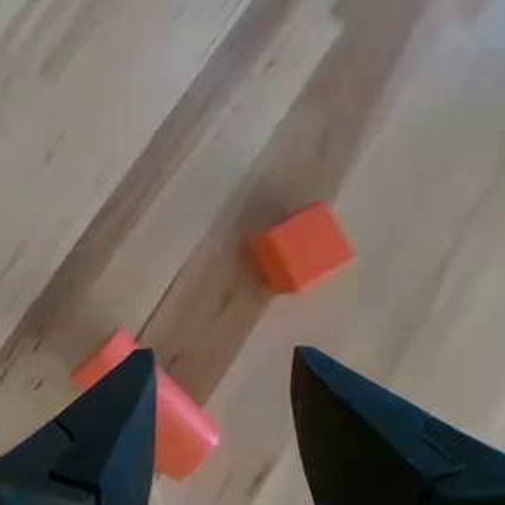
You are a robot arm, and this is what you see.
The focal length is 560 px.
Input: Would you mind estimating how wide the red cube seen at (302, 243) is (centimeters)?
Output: A grasp on the red cube seen at (302, 243) requires a jaw opening of about 3.1cm.
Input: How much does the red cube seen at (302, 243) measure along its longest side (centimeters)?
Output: The overall length of the red cube seen at (302, 243) works out to 4.5cm.
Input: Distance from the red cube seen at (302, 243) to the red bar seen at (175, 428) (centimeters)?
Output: From the red bar seen at (175, 428) to the red cube seen at (302, 243) it is 9.4cm.
